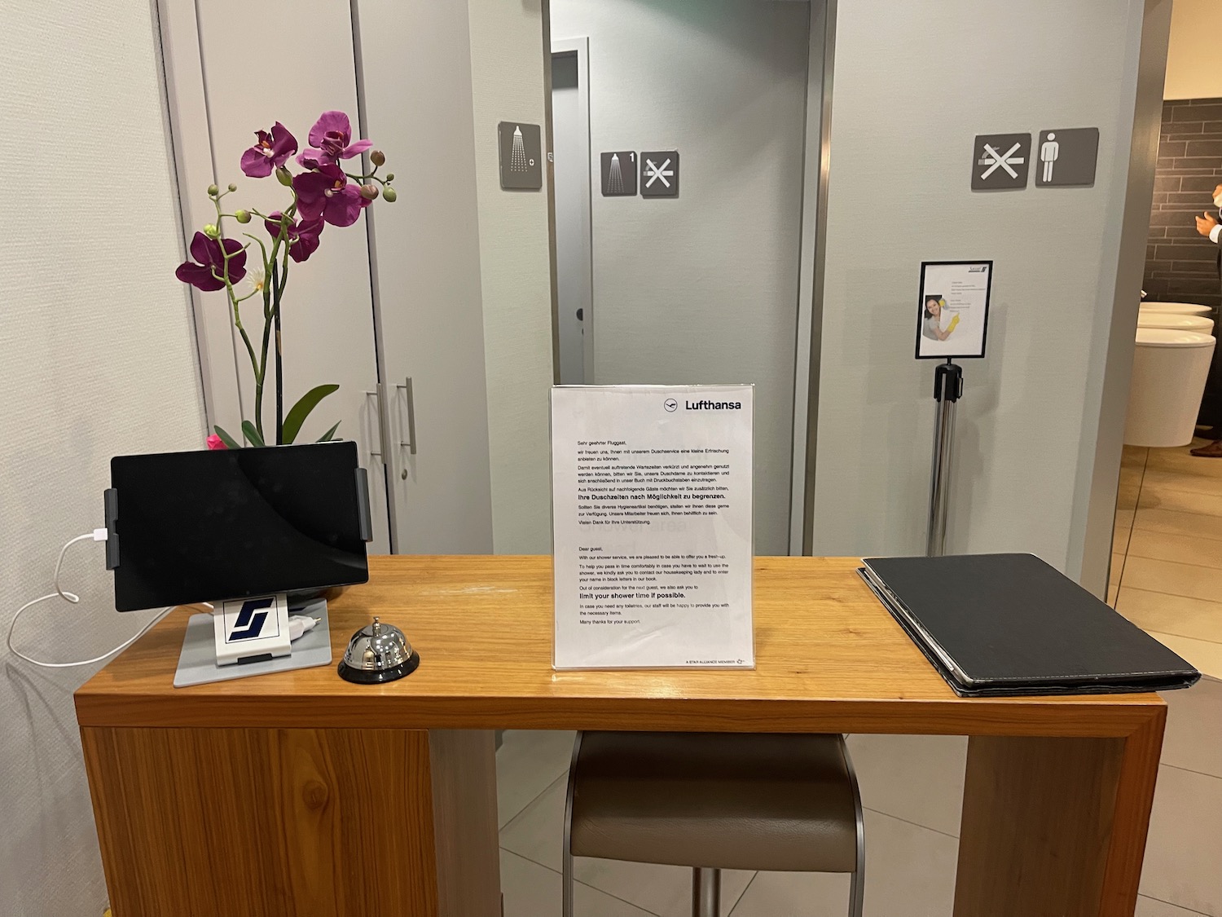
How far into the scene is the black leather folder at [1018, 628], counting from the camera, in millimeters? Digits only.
1322
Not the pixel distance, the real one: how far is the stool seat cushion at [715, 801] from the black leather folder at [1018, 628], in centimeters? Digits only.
40
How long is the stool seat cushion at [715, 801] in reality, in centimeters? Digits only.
33
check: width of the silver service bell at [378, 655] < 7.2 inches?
yes
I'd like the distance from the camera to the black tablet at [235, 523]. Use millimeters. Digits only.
1318
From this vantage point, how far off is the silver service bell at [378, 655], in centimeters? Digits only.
128
